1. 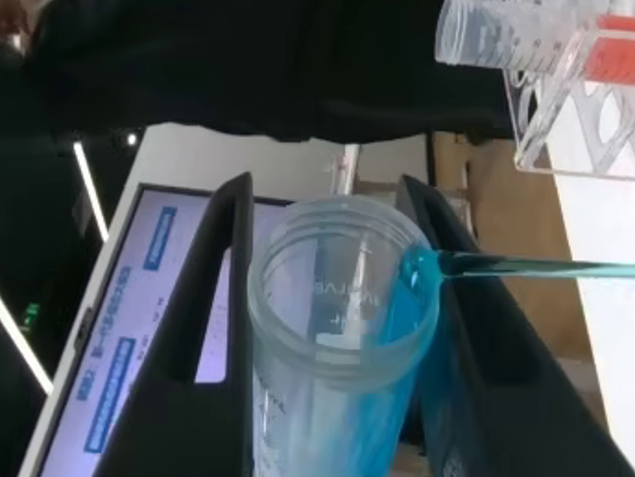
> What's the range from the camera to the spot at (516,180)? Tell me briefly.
The camera is 2.61 metres from the spot at (516,180).
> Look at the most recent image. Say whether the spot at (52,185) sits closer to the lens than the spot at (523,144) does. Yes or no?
no
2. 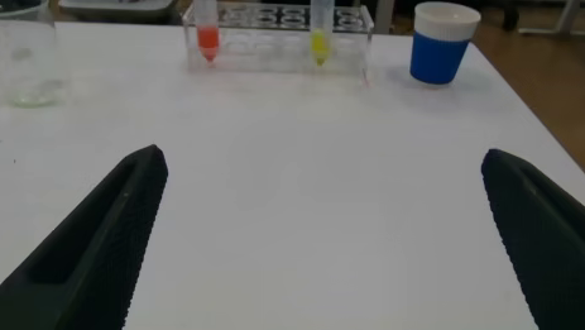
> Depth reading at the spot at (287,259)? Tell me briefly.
Approximately 0.31 metres.
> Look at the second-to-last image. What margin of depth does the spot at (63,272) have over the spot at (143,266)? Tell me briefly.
Around 2.16 metres, I think.
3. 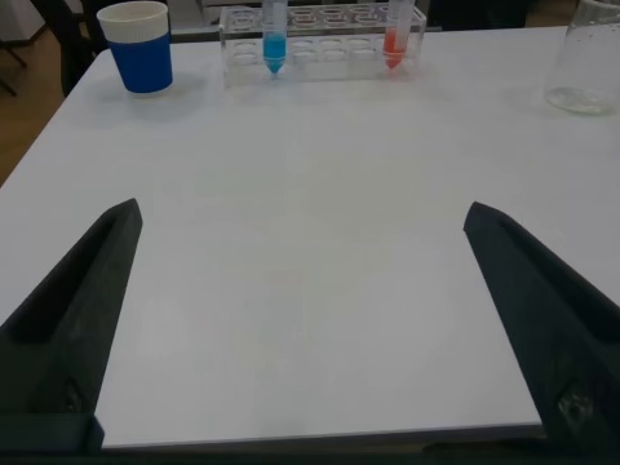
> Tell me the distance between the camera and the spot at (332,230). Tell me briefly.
About 0.33 metres.
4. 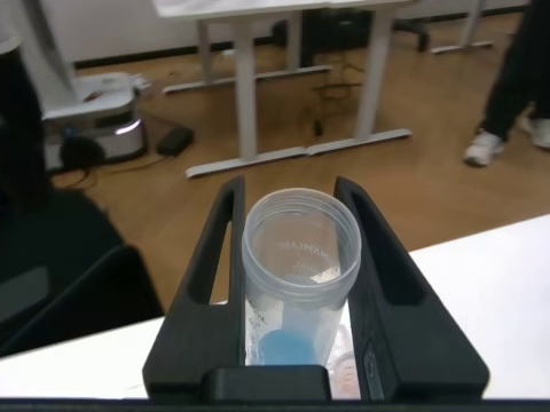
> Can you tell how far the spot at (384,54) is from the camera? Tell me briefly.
It's 1.60 metres away.
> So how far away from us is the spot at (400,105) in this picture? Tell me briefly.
2.23 metres or so.
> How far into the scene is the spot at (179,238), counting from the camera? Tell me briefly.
I'd say 1.41 metres.
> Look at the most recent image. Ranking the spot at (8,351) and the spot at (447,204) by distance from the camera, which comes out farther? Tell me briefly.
The spot at (447,204).
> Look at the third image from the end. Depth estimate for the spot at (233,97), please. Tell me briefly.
Approximately 0.51 metres.
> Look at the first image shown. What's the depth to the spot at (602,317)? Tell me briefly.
0.36 metres, roughly.
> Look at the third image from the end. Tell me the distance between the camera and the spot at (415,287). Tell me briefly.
About 0.30 metres from the camera.
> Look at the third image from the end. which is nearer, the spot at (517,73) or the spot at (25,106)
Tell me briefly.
The spot at (25,106), by the look of it.
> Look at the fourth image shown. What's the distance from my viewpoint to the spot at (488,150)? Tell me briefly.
Approximately 1.75 metres.
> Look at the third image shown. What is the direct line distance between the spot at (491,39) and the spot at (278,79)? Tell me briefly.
Roughly 0.33 metres.
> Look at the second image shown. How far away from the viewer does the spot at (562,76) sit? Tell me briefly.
It's 2.32 metres away.
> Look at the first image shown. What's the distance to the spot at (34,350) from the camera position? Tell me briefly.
Roughly 4.99 metres from the viewpoint.
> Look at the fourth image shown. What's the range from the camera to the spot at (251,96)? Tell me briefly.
About 1.53 metres from the camera.
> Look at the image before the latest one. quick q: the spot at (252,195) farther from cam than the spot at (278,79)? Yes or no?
no
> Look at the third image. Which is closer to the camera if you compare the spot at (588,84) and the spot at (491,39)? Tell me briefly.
That would be the spot at (588,84).
